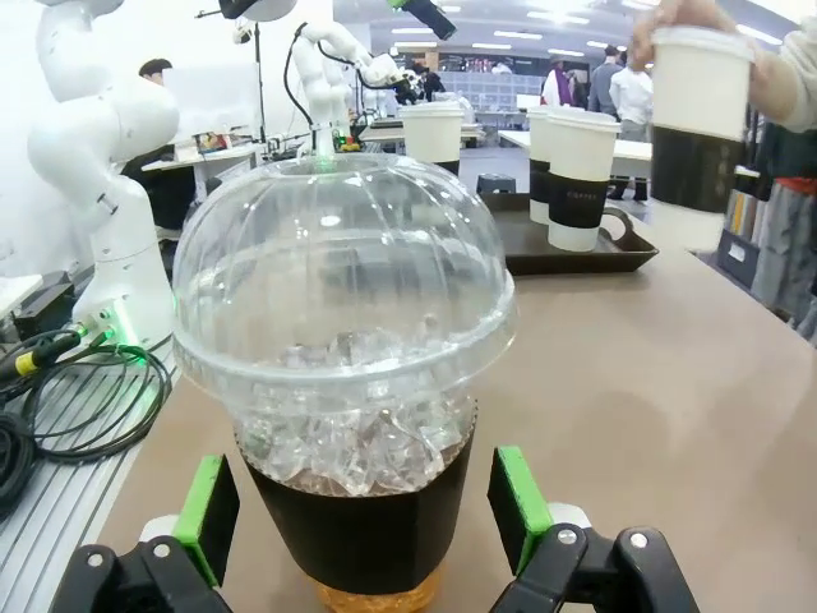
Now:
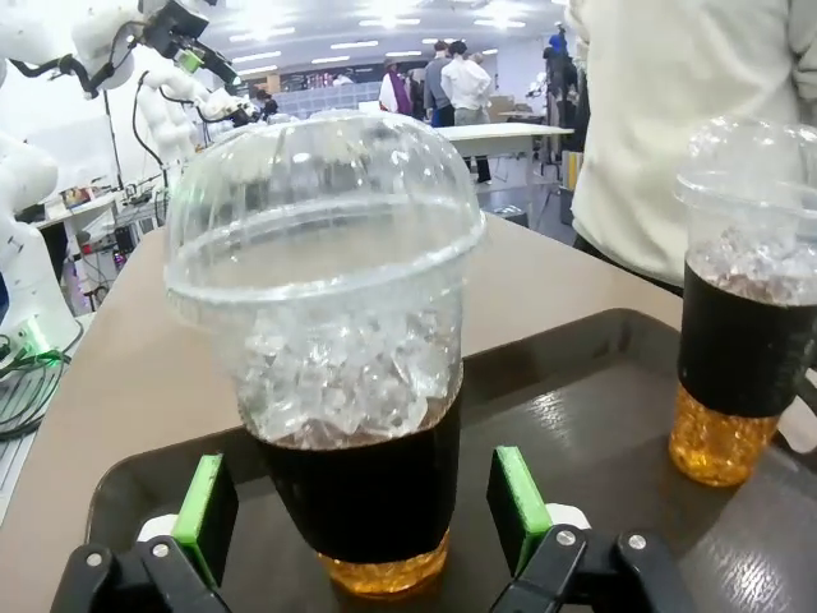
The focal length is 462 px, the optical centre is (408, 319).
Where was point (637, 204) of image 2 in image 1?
out of view
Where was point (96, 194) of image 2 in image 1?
[234, 143]
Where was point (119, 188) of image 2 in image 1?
[260, 140]
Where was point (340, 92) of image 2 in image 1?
[498, 81]
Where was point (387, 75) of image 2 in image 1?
[552, 72]
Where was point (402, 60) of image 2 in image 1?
[566, 59]
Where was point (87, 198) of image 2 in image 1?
[223, 145]
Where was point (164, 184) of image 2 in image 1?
[311, 145]
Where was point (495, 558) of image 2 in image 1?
out of view
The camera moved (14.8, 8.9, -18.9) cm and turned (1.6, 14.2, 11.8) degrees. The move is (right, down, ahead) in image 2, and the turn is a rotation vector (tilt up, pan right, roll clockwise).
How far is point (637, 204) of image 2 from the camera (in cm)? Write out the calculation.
Match in image 1: out of view, so can't triangulate
Depth ≈ 49.6 cm
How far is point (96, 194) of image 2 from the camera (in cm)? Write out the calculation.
Match in image 1: (234, 143)
Lens distortion: too large to triangulate
Depth ≈ 203.0 cm
